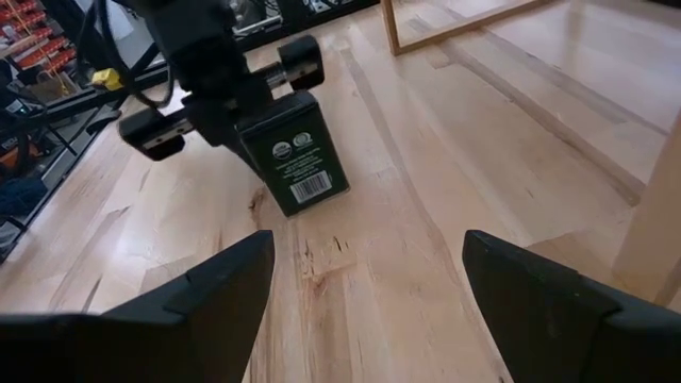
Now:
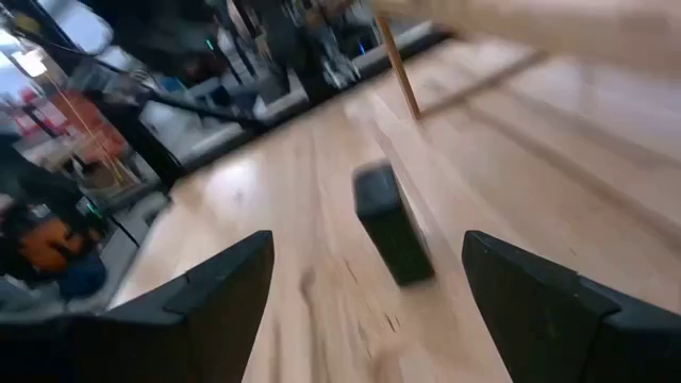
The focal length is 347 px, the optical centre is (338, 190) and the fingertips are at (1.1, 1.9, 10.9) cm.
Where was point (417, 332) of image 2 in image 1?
[364, 254]
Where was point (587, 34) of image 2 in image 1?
out of view
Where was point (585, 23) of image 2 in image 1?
out of view
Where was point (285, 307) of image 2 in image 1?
[233, 225]
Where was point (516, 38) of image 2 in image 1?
out of view
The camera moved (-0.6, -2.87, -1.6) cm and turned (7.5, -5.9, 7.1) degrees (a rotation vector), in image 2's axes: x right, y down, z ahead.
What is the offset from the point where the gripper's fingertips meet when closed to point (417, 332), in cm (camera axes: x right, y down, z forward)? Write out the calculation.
Same point in image 1: (364, 254)
Lens distortion: small
Corrected for the turn = (364, 254) rotated by (-7.5, 5.9, -7.1) degrees = (413, 297)
Disparity in y = 297 - 332 = -35 px
Pixels from centre = 297 - 190 = 107 px
Depth = (focal length × move down - pixels from centre × move ahead) / disparity = (347 × (-2.87) - 107 × (-1.6)) / (-35) = (-995.89 - (-171.2)) / (-35) = -824.69 / (-35) = 23.6 cm
Right of the camera = (x - centre x) × depth / focal length = (417 - 338) × 23.6 / 347 = 5.4 cm
Down from the camera = (y - centre y) × depth / focal length = (332 - 190) × 23.6 / 347 = 9.7 cm
From the fingertips = (right, down, depth) - fingertips = (5.4, 9.7, 23.6) - (1.1, 1.9, 10.9) = (4.3, 7.8, 12.7) cm
Between the fingers? no
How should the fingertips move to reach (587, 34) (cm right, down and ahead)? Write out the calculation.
Same point in image 1: out of view, so can't triangulate
Estimated depth ≈ 11.0 cm
Right of the camera = (x - centre x) × depth / focal length = (587 - 338) × 11.0 / 347 = 7.9 cm
Down from the camera = (y - centre y) × depth / focal length = (34 - 190) × 11.0 / 347 = -4.9 cm
From the fingertips = (right, down, depth) - fingertips = (7.9, -4.9, 11.0) - (1.1, 1.9, 10.9) = (6.8, -6.8, 0.1) cm
Between the fingers? no
